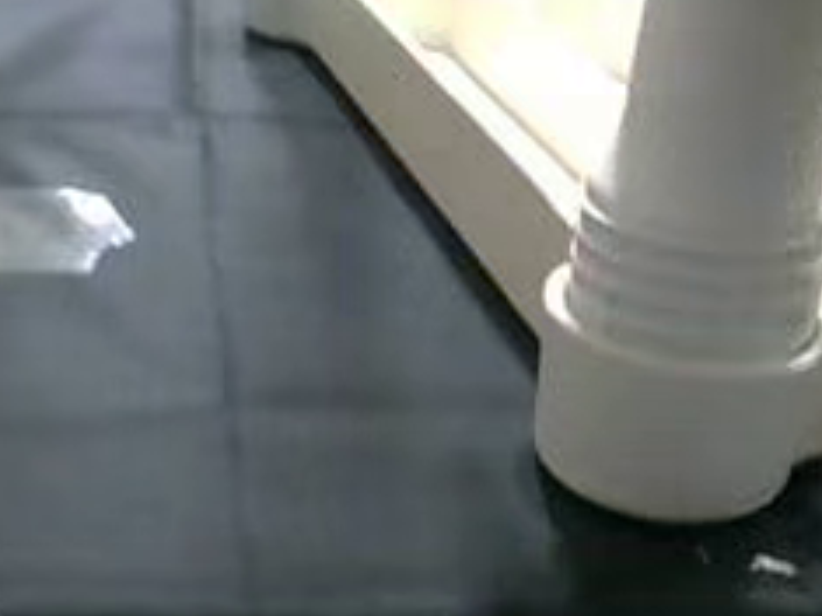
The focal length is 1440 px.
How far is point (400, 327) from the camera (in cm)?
35.8
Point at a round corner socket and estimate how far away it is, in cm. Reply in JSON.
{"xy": [655, 435], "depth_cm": 28.4}
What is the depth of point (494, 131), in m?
0.380
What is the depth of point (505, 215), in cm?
37.1
